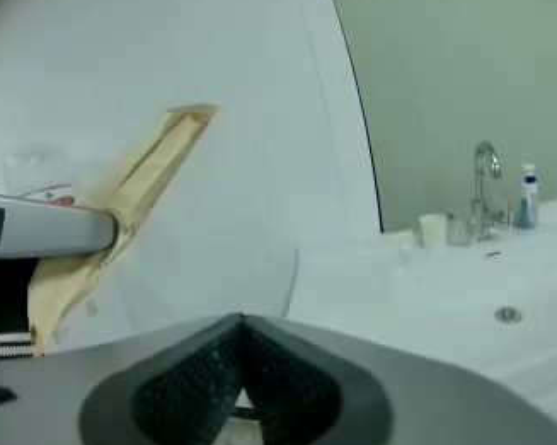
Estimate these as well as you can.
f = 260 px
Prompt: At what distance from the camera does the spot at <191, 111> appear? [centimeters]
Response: 17.2 cm.

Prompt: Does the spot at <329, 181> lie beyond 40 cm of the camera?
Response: Yes.

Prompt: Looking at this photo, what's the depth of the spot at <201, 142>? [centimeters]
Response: 73.6 cm.

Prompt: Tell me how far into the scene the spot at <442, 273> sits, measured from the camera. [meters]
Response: 0.526 m.

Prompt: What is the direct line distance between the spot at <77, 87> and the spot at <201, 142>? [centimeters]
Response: 64.3 cm.

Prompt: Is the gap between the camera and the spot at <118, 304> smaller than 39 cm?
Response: No.

